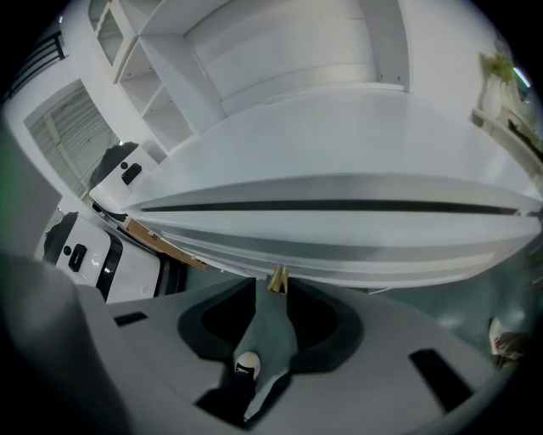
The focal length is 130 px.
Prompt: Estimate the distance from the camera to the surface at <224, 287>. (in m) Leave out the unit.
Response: 0.075

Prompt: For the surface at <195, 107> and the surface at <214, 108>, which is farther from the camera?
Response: surface at <214, 108>

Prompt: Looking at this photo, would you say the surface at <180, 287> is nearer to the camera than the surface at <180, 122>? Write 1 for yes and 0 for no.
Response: 0

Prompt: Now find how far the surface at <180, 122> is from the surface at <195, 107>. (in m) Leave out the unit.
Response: 0.291

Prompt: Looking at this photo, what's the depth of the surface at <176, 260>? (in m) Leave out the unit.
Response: 0.936

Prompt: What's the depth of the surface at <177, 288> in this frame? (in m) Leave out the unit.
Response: 0.867

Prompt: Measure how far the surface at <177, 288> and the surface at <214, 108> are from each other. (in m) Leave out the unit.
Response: 1.307

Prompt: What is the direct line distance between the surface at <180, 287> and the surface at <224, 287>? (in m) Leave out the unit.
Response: 1.291

